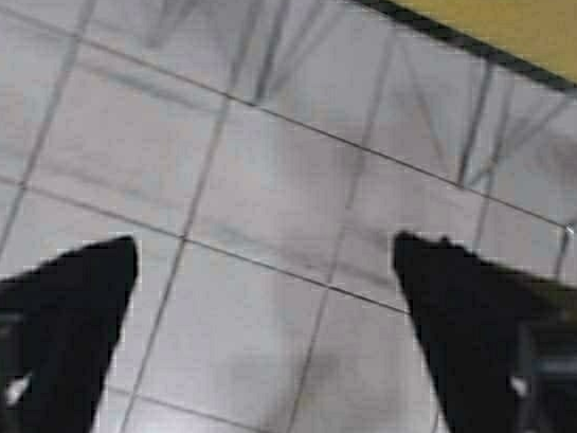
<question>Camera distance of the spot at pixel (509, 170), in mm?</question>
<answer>Estimated at 1386 mm.</answer>
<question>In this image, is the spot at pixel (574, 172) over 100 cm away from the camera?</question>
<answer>Yes.</answer>
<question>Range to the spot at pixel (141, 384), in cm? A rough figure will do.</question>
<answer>Its depth is about 117 cm.</answer>
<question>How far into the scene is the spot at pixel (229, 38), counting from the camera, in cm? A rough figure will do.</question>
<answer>126 cm.</answer>
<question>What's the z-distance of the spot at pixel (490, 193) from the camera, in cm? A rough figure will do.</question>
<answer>Depth: 137 cm.</answer>
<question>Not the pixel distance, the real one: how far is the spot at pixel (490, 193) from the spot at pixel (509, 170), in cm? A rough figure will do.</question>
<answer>6 cm</answer>
